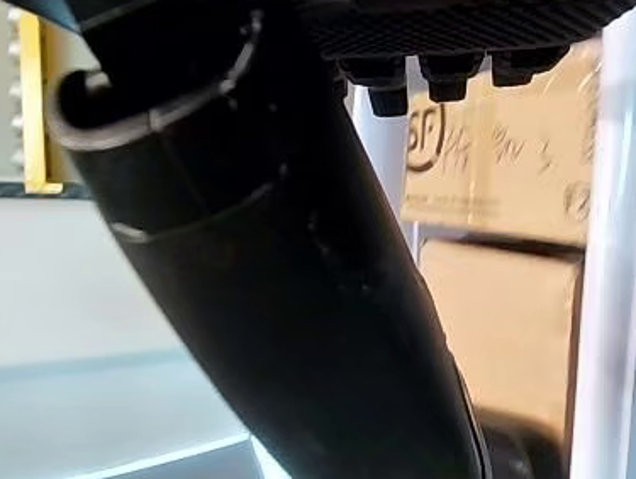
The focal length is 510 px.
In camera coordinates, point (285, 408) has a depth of 3.1 inches.
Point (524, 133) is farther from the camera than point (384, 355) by 12.3 inches.
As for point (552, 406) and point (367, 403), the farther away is point (552, 406).
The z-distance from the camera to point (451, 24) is 2.7 inches.
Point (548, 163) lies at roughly 14.4 inches from the camera.
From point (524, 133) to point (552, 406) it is 9.0 inches.
